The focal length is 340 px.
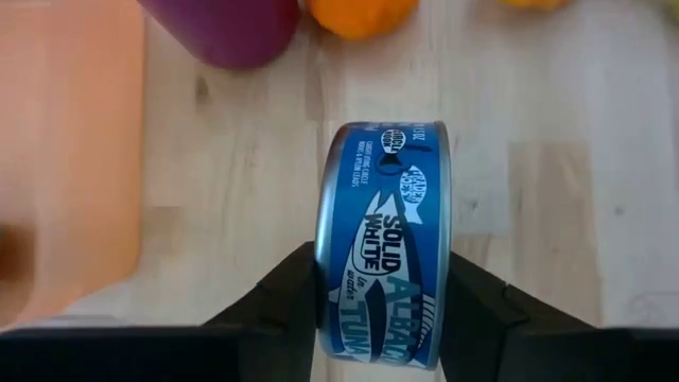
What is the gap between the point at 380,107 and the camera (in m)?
0.192

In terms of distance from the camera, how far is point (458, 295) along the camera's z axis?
77mm

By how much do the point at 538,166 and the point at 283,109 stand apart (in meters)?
0.143

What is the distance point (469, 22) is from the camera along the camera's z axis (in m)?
0.192

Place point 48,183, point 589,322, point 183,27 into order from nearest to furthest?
1. point 183,27
2. point 589,322
3. point 48,183

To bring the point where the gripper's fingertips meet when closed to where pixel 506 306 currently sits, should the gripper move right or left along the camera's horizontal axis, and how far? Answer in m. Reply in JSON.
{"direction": "right", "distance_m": 0.021}

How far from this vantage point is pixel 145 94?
0.659ft

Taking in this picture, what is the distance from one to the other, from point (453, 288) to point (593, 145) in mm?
158

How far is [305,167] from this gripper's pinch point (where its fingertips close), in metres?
0.094

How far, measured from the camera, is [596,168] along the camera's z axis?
18.2cm

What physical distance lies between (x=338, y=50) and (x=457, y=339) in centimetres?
16.7

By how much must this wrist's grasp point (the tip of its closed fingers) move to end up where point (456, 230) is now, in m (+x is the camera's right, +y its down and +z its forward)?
(0.051, 0.000, 0.074)

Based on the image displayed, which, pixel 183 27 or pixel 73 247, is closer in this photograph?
pixel 183 27

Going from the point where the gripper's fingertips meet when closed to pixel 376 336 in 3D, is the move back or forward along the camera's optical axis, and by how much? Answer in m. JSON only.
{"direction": "back", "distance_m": 0.019}

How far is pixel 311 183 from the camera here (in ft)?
0.626

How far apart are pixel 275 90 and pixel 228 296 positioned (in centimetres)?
11.8

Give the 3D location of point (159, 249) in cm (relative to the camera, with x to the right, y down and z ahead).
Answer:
(-10.3, 3.1, 19.3)

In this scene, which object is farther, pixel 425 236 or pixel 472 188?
pixel 472 188

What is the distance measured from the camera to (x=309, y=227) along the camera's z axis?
0.620 feet

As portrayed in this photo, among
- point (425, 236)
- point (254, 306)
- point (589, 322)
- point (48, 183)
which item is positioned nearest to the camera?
point (254, 306)

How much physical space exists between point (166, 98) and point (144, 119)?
1.8cm

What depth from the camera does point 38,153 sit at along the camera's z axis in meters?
0.201

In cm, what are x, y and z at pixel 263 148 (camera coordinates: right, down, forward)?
(-4.4, -2.6, 19.4)

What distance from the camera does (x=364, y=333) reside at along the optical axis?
91mm

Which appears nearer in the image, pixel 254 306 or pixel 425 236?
pixel 254 306

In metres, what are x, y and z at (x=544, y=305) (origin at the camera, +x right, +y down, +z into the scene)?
(0.039, 0.022, 0.066)

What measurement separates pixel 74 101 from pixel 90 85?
1.3cm
